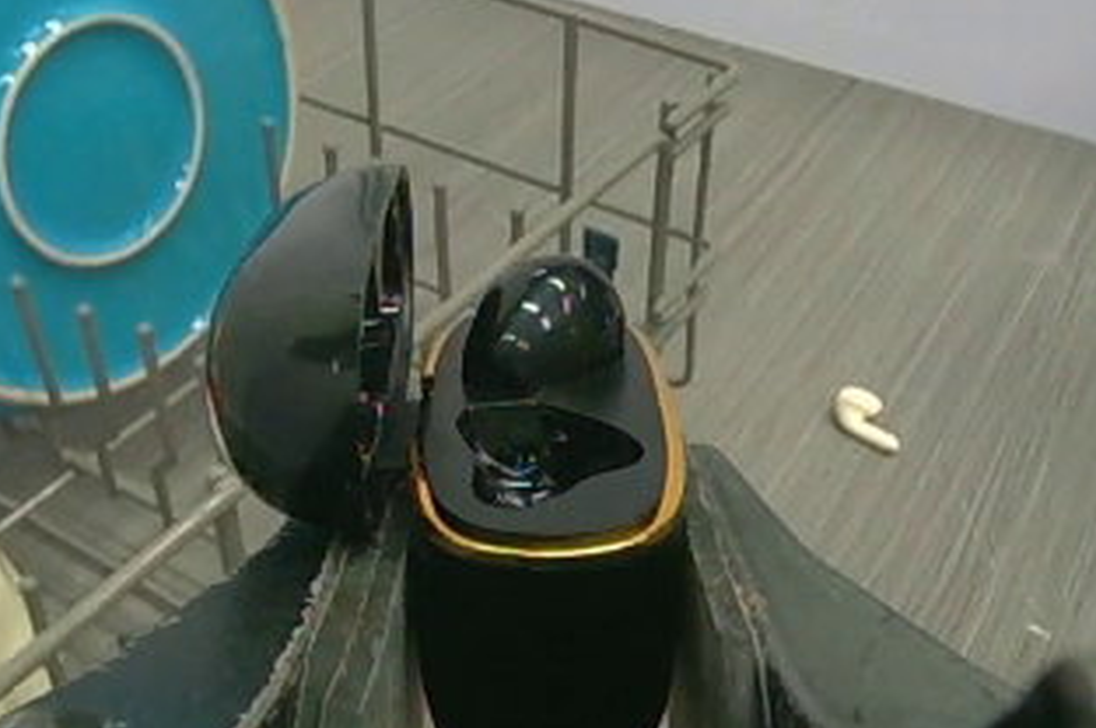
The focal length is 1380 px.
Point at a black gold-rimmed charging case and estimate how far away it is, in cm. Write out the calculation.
Position in the image: (548, 477)
Endpoints: (289, 199), (667, 699)
Apparent size = √((667 - 289)² + (699 - 199)²) = 627 px
True size ≈ 5.2 cm
Distance from the camera = focal length · true size / apparent size = 1380 · 5.2 / 627 = 11.4 cm
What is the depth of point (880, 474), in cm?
51.6
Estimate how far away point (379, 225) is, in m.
0.116
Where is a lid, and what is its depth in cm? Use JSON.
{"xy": [313, 313], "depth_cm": 10.4}
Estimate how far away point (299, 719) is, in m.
0.078
